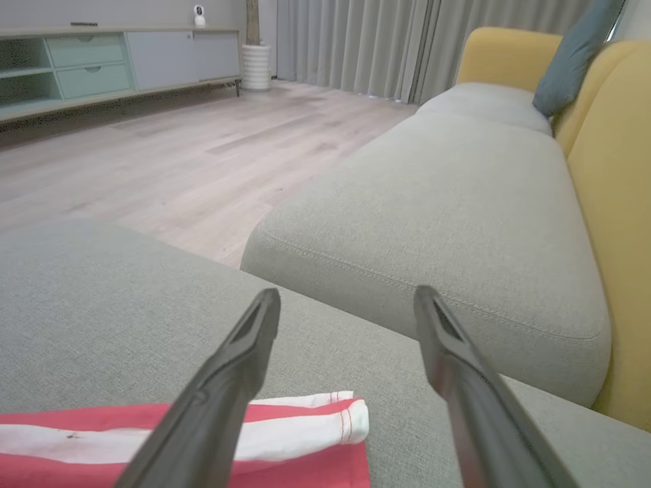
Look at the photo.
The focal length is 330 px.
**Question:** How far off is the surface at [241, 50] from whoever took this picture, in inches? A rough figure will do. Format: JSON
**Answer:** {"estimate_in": 119}

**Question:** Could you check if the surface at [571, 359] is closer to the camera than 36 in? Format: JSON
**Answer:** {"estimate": true}

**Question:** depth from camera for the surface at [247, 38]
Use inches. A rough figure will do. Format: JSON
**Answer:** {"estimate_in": 126}

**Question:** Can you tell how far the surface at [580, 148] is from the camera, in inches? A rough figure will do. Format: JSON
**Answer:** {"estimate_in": 37}

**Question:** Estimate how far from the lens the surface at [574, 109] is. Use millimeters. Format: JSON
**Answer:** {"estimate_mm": 1223}

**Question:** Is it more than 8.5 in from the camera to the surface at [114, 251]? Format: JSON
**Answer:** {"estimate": true}

